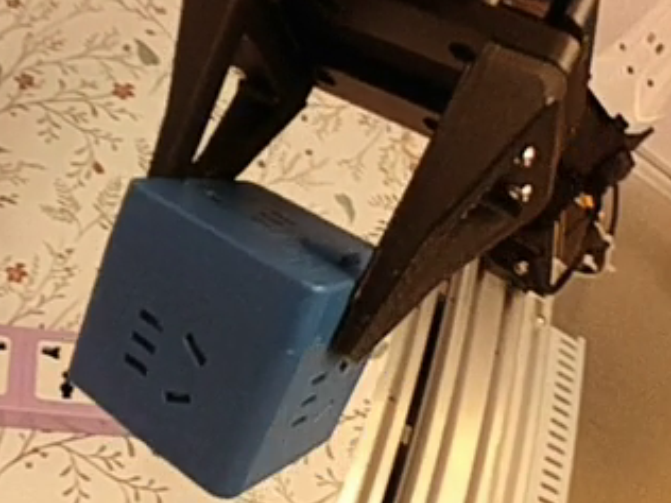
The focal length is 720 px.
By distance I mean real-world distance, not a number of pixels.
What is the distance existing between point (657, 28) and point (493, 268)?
23.1 cm

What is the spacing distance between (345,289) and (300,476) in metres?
0.294

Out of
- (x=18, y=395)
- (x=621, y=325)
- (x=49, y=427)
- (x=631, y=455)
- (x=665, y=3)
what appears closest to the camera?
(x=18, y=395)

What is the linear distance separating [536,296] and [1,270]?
0.419m

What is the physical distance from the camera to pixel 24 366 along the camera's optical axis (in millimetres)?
353

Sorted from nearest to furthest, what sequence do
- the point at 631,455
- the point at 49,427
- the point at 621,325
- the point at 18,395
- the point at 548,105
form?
the point at 548,105 < the point at 18,395 < the point at 49,427 < the point at 631,455 < the point at 621,325

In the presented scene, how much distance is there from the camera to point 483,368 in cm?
53.2

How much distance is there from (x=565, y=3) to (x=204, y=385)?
0.122 m

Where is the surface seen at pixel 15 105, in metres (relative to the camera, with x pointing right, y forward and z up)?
(-0.226, 0.472, 0.105)

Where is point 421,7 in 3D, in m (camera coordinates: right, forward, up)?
(0.021, 0.162, 0.056)

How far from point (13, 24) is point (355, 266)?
0.460m

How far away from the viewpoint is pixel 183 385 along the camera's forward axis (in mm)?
164

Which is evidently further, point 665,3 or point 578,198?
point 578,198

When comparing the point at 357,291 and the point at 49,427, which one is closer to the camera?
the point at 357,291

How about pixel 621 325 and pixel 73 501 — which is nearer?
pixel 73 501

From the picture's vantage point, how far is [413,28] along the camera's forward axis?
170 millimetres

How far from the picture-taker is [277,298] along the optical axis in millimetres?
152

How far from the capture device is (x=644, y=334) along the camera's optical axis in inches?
25.29

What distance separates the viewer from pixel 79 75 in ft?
1.682

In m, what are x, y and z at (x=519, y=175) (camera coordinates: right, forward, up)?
(0.047, 0.182, 0.019)

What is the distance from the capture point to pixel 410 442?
1.558 feet

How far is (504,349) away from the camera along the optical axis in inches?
21.75

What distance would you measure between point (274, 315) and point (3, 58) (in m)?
0.440
